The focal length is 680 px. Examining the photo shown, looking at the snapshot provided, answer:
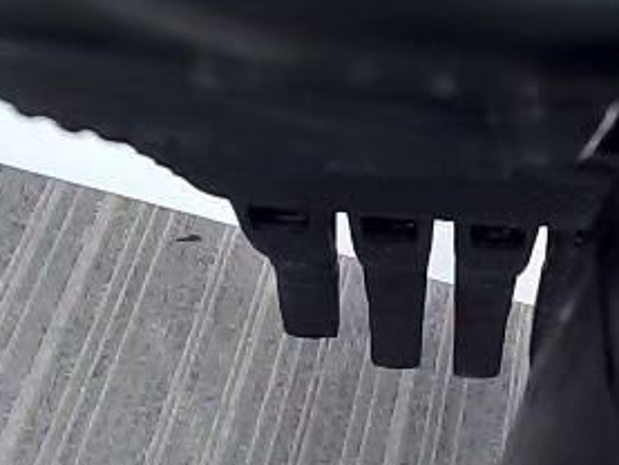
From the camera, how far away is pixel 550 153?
60 millimetres

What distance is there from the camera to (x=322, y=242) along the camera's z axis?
116 millimetres

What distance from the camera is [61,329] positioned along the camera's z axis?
0.678m

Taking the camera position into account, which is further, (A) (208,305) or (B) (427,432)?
(A) (208,305)

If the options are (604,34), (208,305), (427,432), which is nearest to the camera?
(604,34)

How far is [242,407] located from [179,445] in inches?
2.33

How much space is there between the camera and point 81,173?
2.472 feet

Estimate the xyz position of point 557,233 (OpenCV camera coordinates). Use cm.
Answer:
(3.3, -0.1, 8.8)

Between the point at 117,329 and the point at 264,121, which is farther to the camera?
the point at 117,329

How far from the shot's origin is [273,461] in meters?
0.598

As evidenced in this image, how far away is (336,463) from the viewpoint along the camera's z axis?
59.3 cm

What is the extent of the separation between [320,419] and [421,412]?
0.092 m

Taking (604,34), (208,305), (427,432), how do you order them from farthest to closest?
1. (208,305)
2. (427,432)
3. (604,34)

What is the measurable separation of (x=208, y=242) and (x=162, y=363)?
0.429 ft

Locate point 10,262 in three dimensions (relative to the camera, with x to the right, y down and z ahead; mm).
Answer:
(-260, 35, 716)

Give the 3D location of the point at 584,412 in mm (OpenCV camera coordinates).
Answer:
(21, 14, 49)

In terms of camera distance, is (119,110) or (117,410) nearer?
(119,110)

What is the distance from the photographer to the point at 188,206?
29.09 inches

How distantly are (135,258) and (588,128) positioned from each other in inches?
26.91

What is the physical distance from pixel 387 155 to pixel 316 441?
1.879 ft

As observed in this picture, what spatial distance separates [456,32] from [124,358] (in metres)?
0.643

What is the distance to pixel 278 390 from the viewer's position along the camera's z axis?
63.3 cm

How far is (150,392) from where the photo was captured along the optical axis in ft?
2.100
